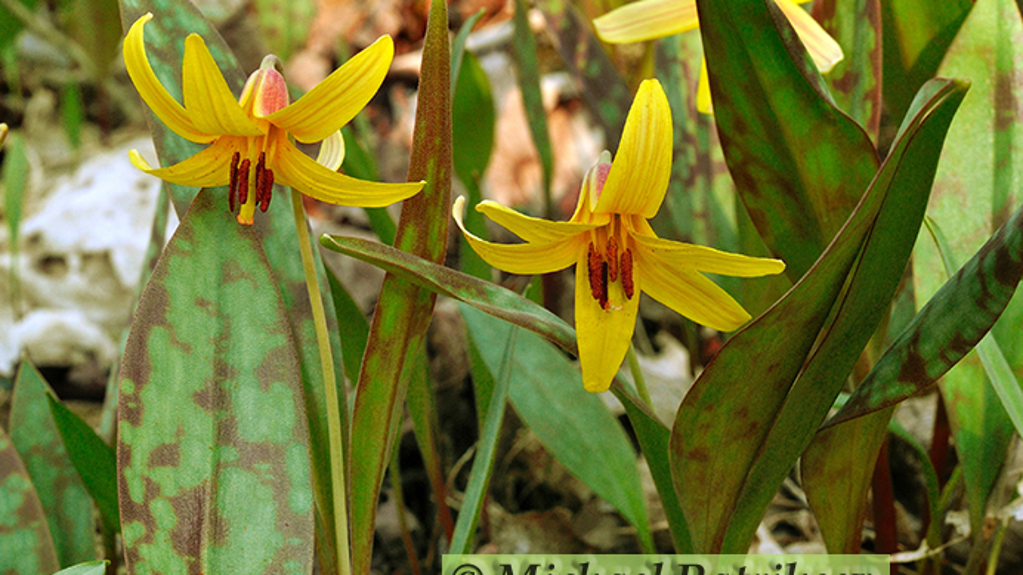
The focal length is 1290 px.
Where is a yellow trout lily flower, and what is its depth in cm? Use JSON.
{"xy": [621, 246], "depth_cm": 24.3}
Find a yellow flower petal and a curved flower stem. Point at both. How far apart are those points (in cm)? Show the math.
Yellow flower petal: pixel (333, 181), depth ≈ 24.4 cm
Curved flower stem: pixel (330, 402), depth ≈ 25.4 cm
Difference across the image ≈ 4.3 cm
Depth difference = 25.4 - 24.4 = 1.0 cm
Total distance = √(difference across the image² + depth difference²) = √(4.3² + 1.0²) = 4.4 cm
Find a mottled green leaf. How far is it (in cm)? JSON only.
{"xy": [399, 314], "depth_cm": 26.1}
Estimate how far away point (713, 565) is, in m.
0.27
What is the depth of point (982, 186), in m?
0.28
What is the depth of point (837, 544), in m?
0.28
